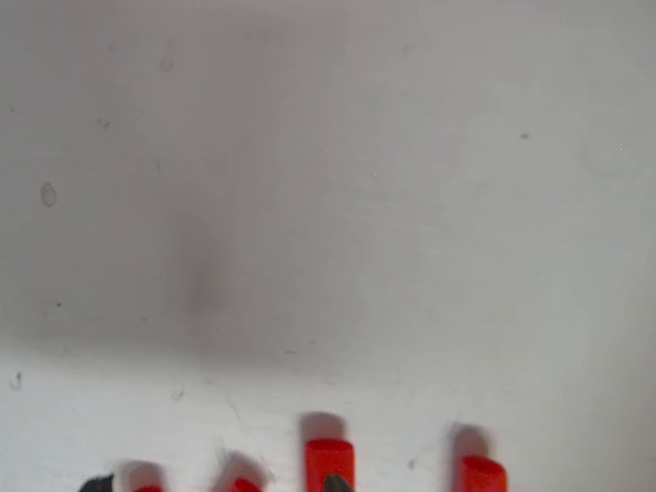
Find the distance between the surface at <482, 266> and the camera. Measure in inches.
5.7 in.
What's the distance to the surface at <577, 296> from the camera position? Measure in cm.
15.1 cm.
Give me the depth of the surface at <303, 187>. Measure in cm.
13.4 cm.
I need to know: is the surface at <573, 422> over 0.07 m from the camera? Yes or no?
Yes.
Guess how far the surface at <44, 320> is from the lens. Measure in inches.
4.9 in.
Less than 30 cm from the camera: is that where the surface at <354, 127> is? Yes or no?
Yes.
